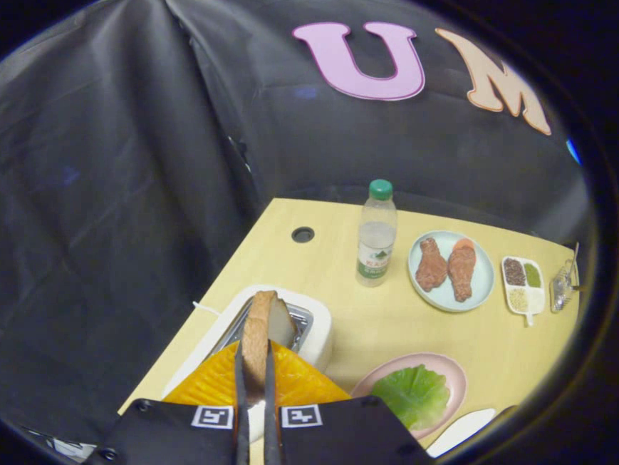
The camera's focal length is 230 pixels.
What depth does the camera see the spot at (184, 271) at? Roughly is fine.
Around 24 inches.
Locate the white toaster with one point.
(322, 326)
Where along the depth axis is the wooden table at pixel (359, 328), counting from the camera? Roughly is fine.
Around 15 inches.
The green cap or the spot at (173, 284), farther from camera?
The spot at (173, 284).
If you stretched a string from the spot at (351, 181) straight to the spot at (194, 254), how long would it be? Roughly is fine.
Around 21 inches.
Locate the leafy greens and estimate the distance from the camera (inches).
(412, 394), 9 inches
